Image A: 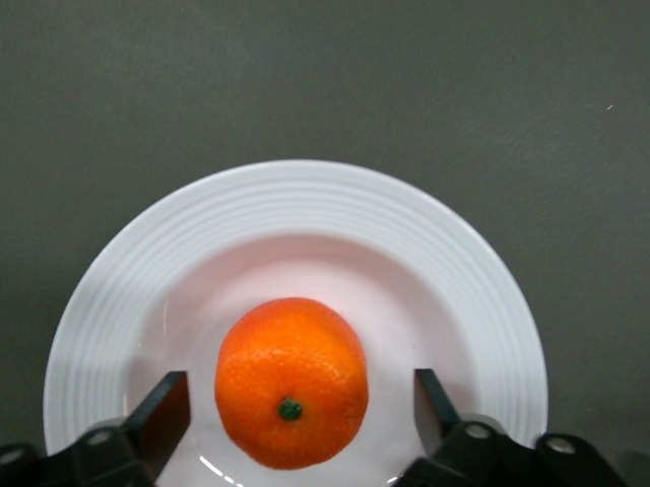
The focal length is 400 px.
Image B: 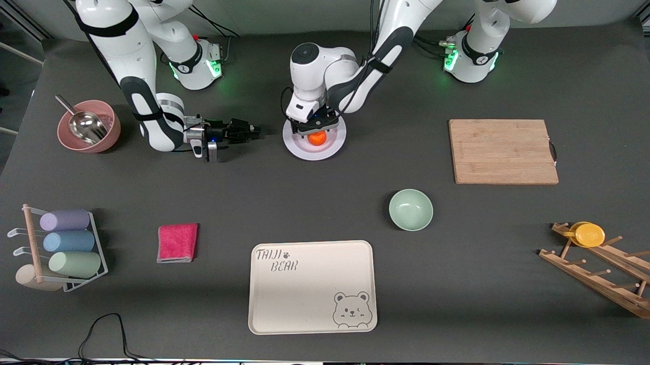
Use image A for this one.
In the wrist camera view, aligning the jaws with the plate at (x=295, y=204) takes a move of 0.4 centimeters to the left and 8.0 centimeters up.
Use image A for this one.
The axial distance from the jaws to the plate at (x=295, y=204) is 1.6 centimeters.
